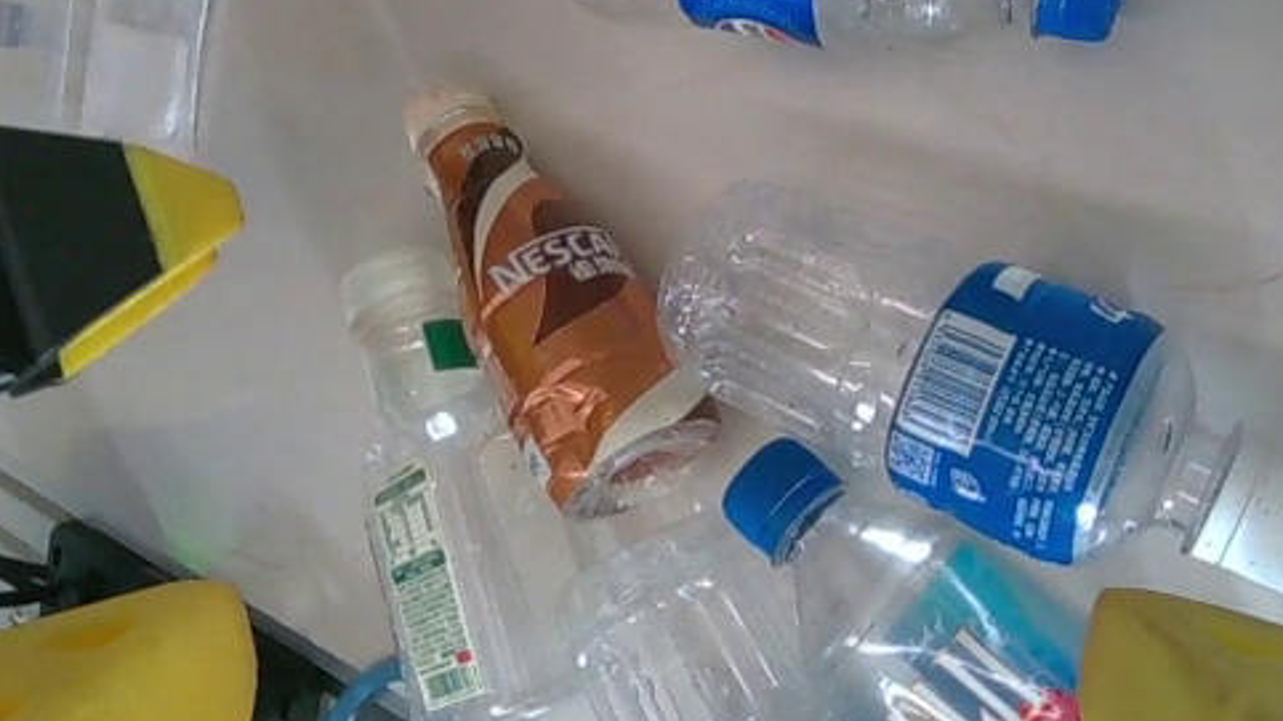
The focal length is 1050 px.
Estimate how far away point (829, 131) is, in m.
0.321
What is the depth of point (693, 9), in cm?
29.5
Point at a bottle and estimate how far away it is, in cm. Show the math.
Position in the image: (1020, 403)
Opposite edges: (952, 512), (1040, 280)
Span in the image = √((1040 − 952)² + (512 − 280)²) = 248 px
True span ≈ 5.8 cm
Depth = focal length × true span / span in the image = 1050 × 5.8 / 248 = 24.6 cm
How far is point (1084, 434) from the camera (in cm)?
22.3
